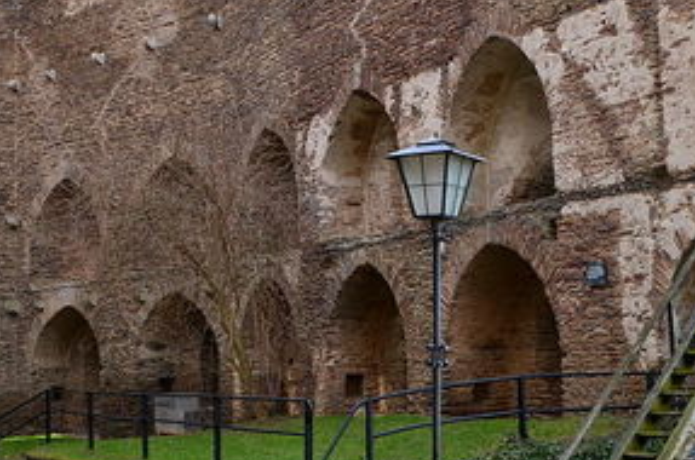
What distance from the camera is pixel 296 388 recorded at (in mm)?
21338

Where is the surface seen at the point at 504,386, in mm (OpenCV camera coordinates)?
(2152, 2149, 18051)

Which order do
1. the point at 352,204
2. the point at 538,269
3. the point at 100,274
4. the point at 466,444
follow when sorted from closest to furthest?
the point at 466,444 < the point at 538,269 < the point at 352,204 < the point at 100,274

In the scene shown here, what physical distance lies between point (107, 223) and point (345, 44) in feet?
26.6

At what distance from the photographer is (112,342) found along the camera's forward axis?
2589cm

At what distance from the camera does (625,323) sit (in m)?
14.7

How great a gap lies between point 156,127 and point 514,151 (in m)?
9.20

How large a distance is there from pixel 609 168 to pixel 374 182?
6.06m

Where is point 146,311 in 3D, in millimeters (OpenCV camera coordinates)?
(-3942, 1591, 25204)

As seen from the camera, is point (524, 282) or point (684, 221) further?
point (524, 282)

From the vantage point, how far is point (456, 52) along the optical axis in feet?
57.8

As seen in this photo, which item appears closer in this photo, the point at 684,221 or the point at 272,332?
the point at 684,221

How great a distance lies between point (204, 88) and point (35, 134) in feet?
18.6

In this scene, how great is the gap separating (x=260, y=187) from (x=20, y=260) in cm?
778

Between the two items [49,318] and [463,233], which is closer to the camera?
[463,233]

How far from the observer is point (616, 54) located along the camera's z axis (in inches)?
591

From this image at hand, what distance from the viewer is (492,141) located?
18018 millimetres

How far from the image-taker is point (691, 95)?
45.8 feet

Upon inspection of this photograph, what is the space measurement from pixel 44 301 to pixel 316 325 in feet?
31.1

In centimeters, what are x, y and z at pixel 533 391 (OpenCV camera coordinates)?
(249, 216, 1765)

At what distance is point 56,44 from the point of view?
27344mm

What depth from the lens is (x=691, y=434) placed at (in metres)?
10.4

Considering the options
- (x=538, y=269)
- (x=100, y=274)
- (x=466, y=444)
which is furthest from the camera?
(x=100, y=274)
